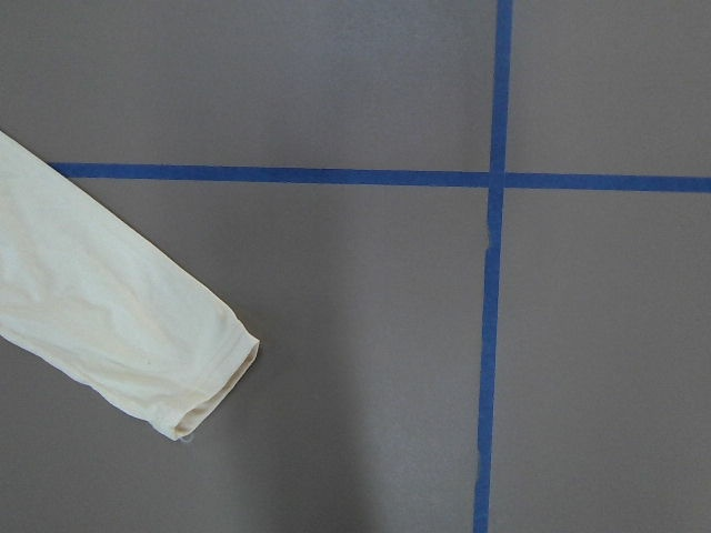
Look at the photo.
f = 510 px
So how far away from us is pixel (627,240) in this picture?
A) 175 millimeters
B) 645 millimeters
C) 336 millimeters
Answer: C
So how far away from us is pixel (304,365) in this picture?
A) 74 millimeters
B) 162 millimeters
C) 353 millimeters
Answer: C
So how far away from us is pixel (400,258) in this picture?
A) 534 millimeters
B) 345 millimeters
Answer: B
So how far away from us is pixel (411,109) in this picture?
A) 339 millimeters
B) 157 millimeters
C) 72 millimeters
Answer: A
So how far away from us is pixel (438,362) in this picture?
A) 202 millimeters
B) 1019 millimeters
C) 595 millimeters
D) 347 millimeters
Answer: D
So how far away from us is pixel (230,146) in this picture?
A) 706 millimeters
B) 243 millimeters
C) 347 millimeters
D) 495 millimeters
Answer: C
